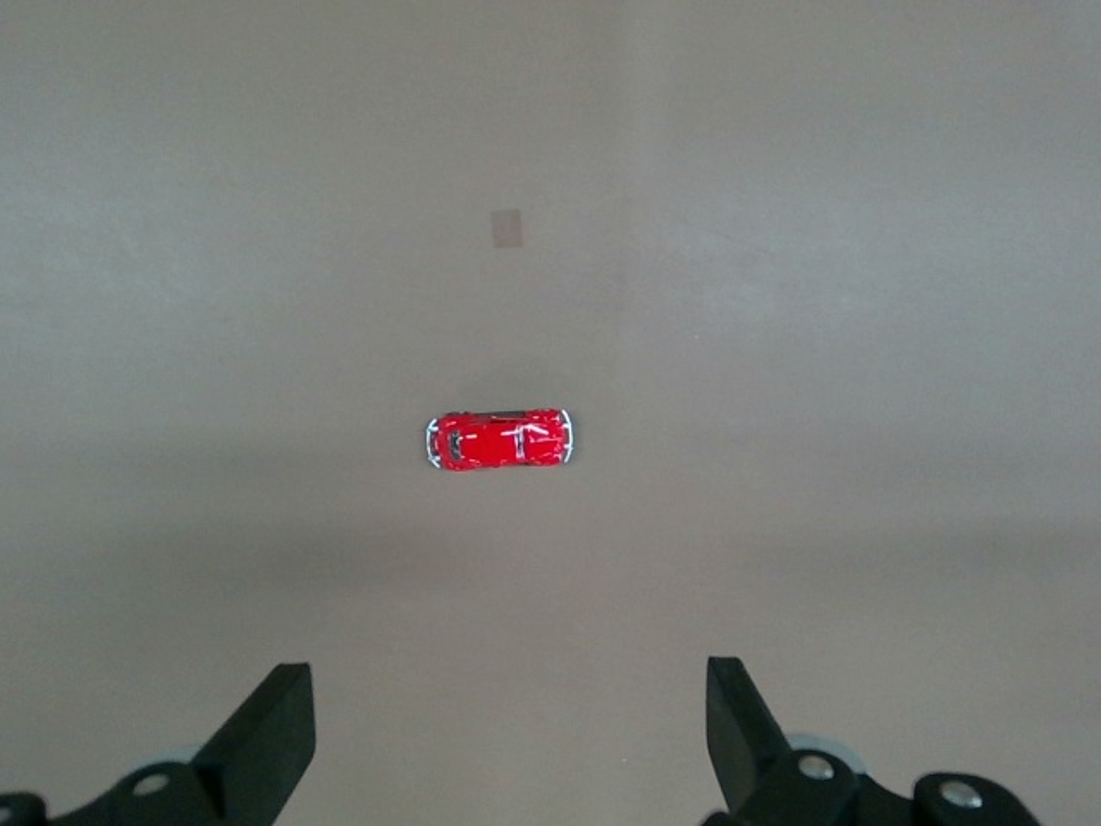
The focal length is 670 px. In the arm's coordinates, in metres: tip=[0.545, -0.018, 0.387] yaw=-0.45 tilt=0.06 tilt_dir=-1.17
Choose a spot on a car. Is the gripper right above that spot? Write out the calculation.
Car: pixel (506, 437)
Going straight down, the gripper lands at: (520, 439)
Error right in the image ≈ -0.011 m
Error up in the image ≈ 0.001 m
Image right, in the arm's axes = (cos(yaw), sin(yaw)) = (cos(-0.45), sin(-0.45)) = (0.900, -0.435)
Image up, in the arm's axes = (-sin(yaw), cos(yaw)) = (0.435, 0.900)
Move = error right × image right + error up × image up = -0.011 × (0.900, -0.435) + 0.001 × (0.435, 0.900) = (-0.009, 0.006) m
Goal = tip + move = (0.545, -0.018) + (-0.009, 0.006) = (0.536, -0.012) m
Distance to move = √((-0.009)² + 0.006²) = 0.011 m
Lined up (within 0.02 m)? 0.011 < 0.02, so yes
